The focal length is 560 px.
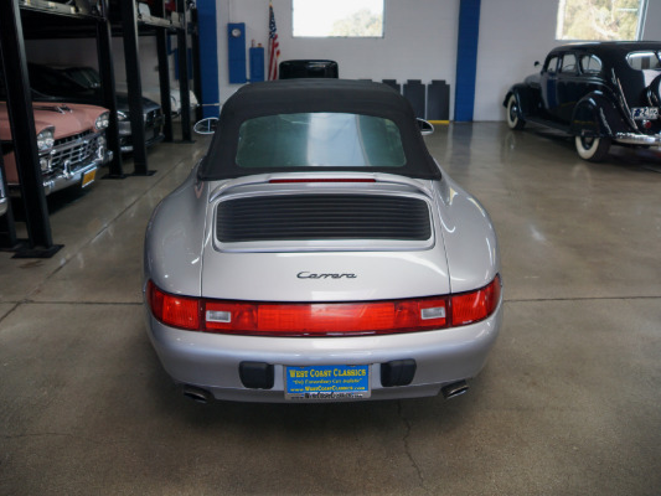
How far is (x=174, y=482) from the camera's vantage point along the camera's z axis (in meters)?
1.95

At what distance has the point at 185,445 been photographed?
2154 mm

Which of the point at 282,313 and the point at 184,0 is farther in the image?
the point at 184,0

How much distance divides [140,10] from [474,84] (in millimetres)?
8626

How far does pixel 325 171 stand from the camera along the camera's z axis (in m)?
2.43

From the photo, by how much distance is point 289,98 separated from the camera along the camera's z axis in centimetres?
280

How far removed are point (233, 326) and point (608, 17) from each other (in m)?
15.1

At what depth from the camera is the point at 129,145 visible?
7700 millimetres

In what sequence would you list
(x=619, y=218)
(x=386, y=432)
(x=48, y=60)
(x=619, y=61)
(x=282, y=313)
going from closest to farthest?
(x=282, y=313) → (x=386, y=432) → (x=619, y=218) → (x=619, y=61) → (x=48, y=60)

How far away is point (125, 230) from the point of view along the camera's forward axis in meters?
4.93

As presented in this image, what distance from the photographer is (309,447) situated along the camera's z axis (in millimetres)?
2167

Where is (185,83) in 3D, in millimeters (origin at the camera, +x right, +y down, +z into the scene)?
(-2568, -2907, 9768)

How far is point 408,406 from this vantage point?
2.44 meters

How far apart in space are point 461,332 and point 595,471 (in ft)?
2.42

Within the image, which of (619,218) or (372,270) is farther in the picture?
(619,218)

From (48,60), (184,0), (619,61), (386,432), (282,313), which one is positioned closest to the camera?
(282,313)

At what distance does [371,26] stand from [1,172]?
11020 mm

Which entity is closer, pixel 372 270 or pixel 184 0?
pixel 372 270

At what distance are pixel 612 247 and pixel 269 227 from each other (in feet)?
11.9

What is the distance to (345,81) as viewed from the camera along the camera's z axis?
3257 millimetres

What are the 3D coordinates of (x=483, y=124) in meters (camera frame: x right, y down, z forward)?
(3.62, -2.93, 13.24)

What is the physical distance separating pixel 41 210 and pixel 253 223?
2.97m

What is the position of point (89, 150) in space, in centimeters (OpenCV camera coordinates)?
(-256, -104, 586)
